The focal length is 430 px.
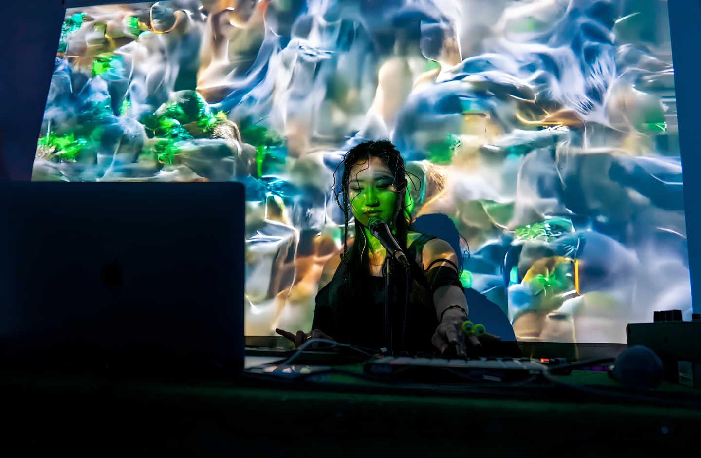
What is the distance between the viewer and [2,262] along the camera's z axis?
60 cm

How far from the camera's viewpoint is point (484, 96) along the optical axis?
2574 mm

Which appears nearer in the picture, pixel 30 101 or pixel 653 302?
pixel 30 101

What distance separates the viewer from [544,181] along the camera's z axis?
2.46m

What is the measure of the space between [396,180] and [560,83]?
4.78 ft

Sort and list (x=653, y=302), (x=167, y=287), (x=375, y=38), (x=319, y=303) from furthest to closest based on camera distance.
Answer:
(x=375, y=38) → (x=653, y=302) → (x=319, y=303) → (x=167, y=287)

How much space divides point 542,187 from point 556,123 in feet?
1.28

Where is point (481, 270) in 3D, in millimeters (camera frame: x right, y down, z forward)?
(763, 242, 2480)

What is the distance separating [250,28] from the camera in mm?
2895

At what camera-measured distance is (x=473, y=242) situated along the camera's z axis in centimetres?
250

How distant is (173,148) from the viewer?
2875 mm

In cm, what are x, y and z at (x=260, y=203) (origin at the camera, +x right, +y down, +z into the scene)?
(-58, -16, 276)

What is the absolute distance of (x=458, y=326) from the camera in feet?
2.97

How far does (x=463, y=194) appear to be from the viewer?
253 cm

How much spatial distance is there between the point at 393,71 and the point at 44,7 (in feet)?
5.95

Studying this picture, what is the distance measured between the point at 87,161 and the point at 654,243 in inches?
140

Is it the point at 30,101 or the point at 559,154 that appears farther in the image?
the point at 559,154

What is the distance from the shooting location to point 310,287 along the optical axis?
2.63m

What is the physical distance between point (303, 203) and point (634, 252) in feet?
6.26

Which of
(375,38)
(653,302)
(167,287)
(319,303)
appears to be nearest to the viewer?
(167,287)

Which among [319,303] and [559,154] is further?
[559,154]

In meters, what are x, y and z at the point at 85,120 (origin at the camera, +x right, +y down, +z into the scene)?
(-1.87, -0.76, 3.01)

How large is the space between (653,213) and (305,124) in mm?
2075
